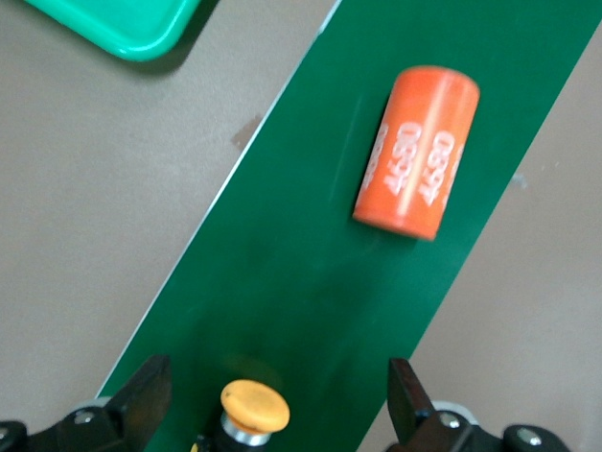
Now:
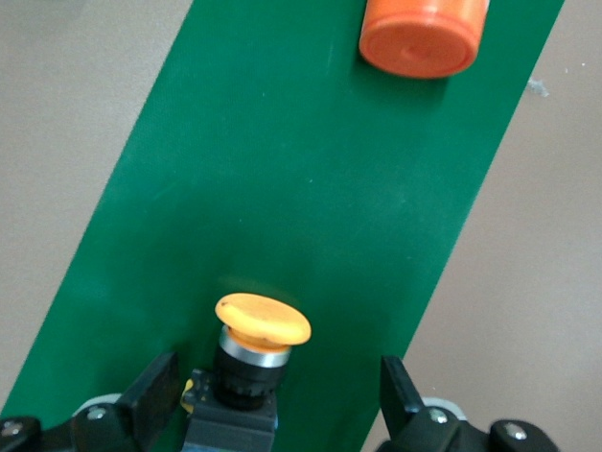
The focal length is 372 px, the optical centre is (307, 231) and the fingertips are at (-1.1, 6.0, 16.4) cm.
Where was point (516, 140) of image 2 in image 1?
[497, 221]
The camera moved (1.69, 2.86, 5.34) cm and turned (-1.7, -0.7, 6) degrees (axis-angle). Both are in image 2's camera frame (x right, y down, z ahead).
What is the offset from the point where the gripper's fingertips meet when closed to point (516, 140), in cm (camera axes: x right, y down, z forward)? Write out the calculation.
Match in image 1: (497, 221)
Lens distortion: small
Corrected for the turn = (497, 221) rotated by (1.7, 0.7, -6) degrees = (500, 190)
Shift in y = 190 - 140 = 50 px
Pixels from centre = 190 - 231 = -41 px
Depth = (focal length * move down - pixels from centre * move ahead) / shift = (372 * 2.86 - (-41) * 5.34) / 50 = (1063.92 - (-218.94)) / 50 = 1282.86 / 50 = 25.7 cm
Right of the camera = (x - centre x) * depth / focal length = (516 - 307) * 25.7 / 372 = 14.4 cm
Down from the camera = (y - centre y) * depth / focal length = (140 - 231) * 25.7 / 372 = -6.3 cm
Offset = (right, down, depth) - fingertips = (14.4, -6.3, 25.7) - (-1.1, 6.0, 16.4) = (15.5, -12.3, 9.3) cm
Would the fingertips close on that exact spot? no
